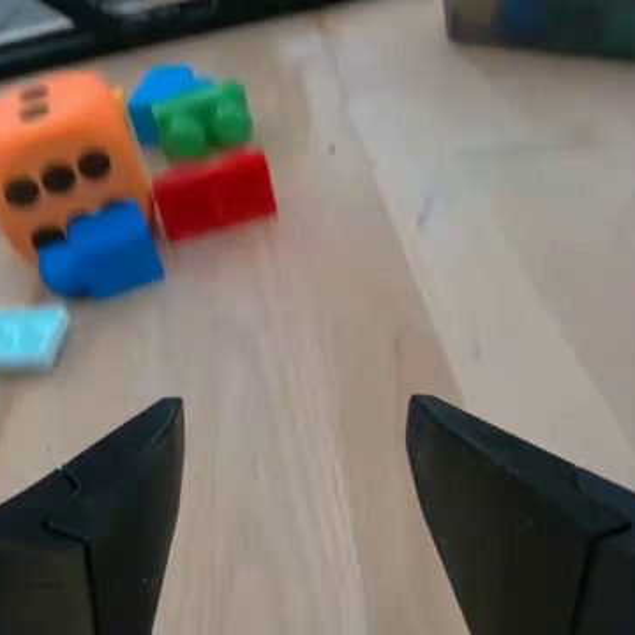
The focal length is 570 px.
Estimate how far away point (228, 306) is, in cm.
27.3
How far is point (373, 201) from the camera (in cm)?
31.0
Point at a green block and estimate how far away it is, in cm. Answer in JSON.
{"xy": [203, 120], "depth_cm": 37.8}
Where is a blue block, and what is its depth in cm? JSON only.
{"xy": [97, 265], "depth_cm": 28.4}
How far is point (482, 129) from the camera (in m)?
0.339
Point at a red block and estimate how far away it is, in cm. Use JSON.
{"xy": [214, 194], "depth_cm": 30.8}
